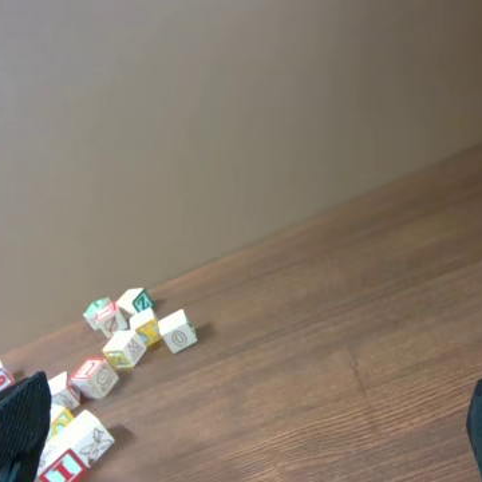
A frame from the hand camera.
**What's the approach-axis offset to the white cube located at [176, 327] from the fingertips?
A) 21.6 cm
B) 15.2 cm
C) 30.8 cm**
C

**What distance lies between the yellow-faced cube located at [143, 322] and the tips of the gripper?
A) 94.9 cm
B) 42.8 cm
C) 63.7 cm
D) 141.3 cm**
B

**How far away along the pointing direction is the pale cube located at [95, 376] from the gripper fingertips?
A) 27.5 cm
B) 59.8 cm**
A

**Does the pale cube located at [95, 376] sit on the left-hand side of the gripper in this picture?
A) Yes
B) No**
A

